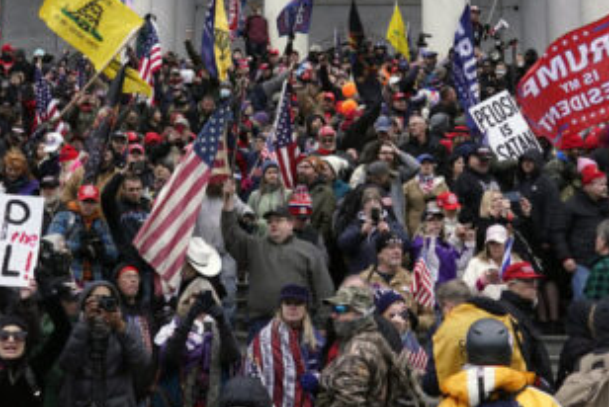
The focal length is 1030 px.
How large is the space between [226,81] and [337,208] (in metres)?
6.70

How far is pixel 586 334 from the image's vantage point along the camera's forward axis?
693cm

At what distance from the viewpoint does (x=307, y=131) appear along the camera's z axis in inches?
576

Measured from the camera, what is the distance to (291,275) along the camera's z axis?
878 centimetres

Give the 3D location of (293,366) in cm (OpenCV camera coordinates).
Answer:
(-7, 113, 721)

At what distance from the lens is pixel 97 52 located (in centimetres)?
1357

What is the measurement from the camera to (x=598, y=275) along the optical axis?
7237 mm

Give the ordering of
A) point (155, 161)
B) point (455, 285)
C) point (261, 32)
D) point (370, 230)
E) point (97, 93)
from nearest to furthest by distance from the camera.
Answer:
point (455, 285) < point (370, 230) < point (155, 161) < point (97, 93) < point (261, 32)

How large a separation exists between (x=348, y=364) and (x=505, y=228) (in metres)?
3.18

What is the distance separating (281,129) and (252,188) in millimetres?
800

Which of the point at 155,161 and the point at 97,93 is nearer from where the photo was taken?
the point at 155,161

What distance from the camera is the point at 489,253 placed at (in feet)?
28.4

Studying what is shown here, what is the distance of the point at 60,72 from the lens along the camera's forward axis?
20550 millimetres

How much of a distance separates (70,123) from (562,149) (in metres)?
6.77

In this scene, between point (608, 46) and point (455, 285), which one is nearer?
point (455, 285)

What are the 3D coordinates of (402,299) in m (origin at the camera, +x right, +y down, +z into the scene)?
(0.74, 0.72, 7.78)

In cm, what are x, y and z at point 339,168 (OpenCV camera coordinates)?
(40, -40, 1182)

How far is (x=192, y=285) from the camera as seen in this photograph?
7.44m

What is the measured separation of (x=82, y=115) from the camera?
1447 cm

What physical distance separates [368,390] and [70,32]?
8.72m

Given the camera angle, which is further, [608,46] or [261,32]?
[261,32]

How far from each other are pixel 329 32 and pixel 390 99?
16.6m

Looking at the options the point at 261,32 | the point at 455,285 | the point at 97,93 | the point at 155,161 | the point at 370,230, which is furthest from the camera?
the point at 261,32
